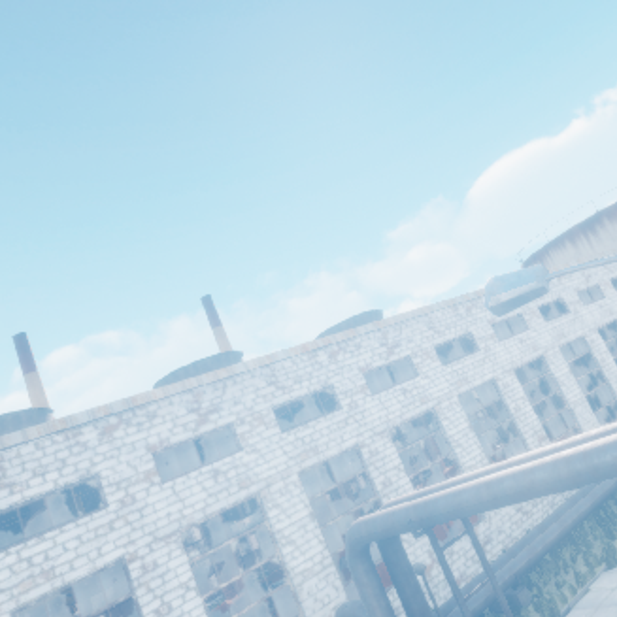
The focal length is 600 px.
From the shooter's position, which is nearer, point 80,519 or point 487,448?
point 80,519

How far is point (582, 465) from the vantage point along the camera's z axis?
350 inches

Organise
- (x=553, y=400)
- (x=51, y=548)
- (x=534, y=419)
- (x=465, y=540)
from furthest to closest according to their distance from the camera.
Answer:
(x=553, y=400) > (x=534, y=419) > (x=465, y=540) > (x=51, y=548)

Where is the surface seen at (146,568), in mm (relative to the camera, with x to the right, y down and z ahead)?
(-4506, 7584, 19416)

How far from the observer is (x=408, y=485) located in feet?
80.7

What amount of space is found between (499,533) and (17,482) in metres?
18.2

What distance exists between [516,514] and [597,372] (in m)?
12.8

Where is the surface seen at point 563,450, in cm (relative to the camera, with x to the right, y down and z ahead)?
(454, 251, 1029)

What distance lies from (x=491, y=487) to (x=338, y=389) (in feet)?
47.7

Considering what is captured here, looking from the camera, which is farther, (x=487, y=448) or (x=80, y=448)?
(x=487, y=448)

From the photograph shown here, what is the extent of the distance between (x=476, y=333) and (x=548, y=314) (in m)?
20.2

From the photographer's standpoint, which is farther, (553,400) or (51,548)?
(553,400)

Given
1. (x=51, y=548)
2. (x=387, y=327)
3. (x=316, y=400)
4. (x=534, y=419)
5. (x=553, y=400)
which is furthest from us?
(x=553, y=400)

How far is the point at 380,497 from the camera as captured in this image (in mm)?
23870

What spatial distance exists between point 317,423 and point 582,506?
10611 mm

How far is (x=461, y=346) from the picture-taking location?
5490 cm

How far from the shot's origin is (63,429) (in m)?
19.7

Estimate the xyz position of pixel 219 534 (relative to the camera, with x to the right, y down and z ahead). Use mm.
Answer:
(-4802, 13335, 38341)

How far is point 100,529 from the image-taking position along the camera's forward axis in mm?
19328

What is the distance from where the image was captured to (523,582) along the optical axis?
20.9m

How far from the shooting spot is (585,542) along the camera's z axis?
2135 centimetres

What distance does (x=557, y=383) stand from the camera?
31.5m

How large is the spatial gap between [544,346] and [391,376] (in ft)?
62.6
